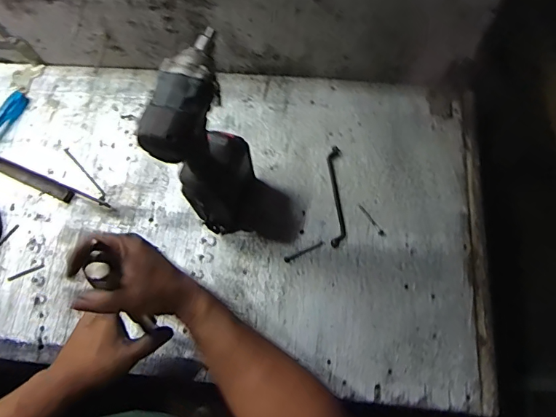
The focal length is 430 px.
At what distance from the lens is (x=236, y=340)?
47.8 centimetres

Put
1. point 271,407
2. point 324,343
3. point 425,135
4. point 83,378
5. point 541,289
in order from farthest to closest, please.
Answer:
1. point 541,289
2. point 425,135
3. point 324,343
4. point 83,378
5. point 271,407

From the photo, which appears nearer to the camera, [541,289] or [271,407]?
[271,407]

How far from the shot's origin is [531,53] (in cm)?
189.0

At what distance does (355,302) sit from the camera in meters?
0.697

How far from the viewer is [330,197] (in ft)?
2.508

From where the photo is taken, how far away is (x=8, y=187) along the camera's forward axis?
0.809 m

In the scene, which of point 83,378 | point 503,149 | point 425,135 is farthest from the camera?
point 503,149

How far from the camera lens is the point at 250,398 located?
45.9 cm

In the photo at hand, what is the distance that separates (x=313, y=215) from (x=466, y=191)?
0.900 ft

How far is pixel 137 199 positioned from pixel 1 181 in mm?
272

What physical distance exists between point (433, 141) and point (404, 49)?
17.3cm

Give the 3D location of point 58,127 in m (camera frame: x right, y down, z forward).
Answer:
(-0.442, -0.164, 0.861)

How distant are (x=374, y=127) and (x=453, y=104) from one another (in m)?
0.169

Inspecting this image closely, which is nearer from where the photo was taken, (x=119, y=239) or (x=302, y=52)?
(x=119, y=239)

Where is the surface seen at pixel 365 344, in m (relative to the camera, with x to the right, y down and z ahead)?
(0.138, 0.214, 0.674)

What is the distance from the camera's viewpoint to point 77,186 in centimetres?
80.0

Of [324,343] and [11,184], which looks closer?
[324,343]

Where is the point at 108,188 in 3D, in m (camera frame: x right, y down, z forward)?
(-0.316, -0.037, 0.797)

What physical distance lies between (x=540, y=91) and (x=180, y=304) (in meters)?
1.948

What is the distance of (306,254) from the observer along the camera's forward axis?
728mm

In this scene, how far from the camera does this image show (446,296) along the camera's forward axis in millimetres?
695

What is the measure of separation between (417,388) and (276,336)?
0.228 m
